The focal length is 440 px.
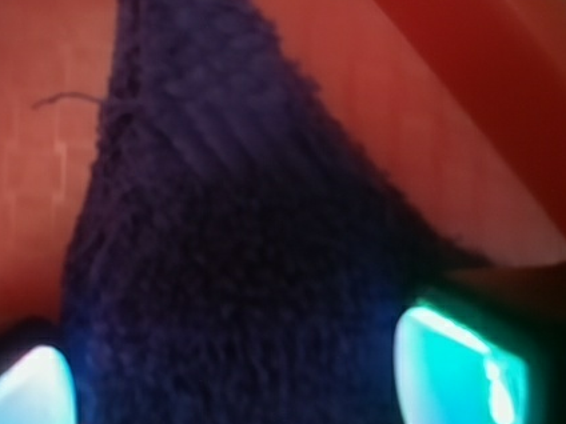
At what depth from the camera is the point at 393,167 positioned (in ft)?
0.25

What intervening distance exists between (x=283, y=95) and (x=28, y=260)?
0.05m

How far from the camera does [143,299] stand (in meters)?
0.07

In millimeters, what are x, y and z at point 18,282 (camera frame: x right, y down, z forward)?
(-42, 12, 67)

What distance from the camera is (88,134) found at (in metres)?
0.07

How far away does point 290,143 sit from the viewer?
7.2 centimetres

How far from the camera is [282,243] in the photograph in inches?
2.88

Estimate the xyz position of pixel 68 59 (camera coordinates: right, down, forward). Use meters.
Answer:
(-0.035, -0.025, 0.068)

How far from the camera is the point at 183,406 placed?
2.84 inches

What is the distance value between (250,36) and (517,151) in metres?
0.05

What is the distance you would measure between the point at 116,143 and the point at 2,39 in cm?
2.8

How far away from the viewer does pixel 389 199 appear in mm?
76

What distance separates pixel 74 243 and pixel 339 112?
4.9cm

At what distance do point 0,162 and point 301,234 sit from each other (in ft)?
0.17

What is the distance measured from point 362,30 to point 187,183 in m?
0.04

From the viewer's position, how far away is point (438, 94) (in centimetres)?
8.1

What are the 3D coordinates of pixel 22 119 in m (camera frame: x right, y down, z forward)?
(-0.043, -0.015, 0.067)

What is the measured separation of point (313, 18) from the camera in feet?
0.25
